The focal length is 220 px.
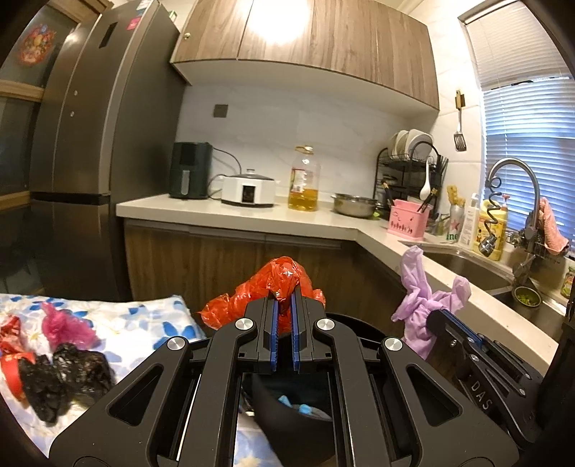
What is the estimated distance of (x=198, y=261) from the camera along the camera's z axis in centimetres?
80.6

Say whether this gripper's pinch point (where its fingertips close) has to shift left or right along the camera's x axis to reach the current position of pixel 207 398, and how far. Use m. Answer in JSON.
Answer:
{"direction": "left", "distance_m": 0.021}

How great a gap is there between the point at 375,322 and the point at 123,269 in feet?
3.40

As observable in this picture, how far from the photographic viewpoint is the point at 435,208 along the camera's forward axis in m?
1.02

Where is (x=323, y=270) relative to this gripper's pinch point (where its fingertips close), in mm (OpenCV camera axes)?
(151, 130, 724)

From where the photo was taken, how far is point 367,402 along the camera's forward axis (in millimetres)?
43

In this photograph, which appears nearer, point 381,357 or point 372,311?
point 381,357

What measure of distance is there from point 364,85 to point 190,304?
1390 millimetres

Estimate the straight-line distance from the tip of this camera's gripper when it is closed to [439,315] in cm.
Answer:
12.8

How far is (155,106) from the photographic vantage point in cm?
84.2

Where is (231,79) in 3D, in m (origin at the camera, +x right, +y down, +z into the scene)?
(-0.320, -0.896, 1.068)

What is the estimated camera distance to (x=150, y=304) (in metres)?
0.43

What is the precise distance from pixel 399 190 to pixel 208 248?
41.76 inches

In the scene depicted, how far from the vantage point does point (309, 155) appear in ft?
3.61

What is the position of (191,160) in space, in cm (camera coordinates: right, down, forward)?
(-48.5, -35.5, 102.7)

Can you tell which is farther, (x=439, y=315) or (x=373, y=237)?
(x=373, y=237)

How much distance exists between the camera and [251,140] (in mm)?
1246

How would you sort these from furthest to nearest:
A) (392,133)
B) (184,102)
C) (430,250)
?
(392,133)
(184,102)
(430,250)

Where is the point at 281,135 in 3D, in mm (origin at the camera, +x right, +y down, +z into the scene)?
(-24, -569, 1256)

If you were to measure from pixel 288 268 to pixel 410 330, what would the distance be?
0.13 meters

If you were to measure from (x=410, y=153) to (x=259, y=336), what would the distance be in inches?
47.03

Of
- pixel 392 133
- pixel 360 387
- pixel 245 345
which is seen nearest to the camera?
pixel 360 387

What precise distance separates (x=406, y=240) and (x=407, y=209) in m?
0.12

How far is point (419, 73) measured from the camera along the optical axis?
34.36 inches

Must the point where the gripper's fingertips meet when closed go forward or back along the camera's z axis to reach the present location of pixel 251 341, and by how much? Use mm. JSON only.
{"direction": "back", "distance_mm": 56}

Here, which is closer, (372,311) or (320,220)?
(372,311)

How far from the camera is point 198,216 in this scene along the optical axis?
0.76 meters
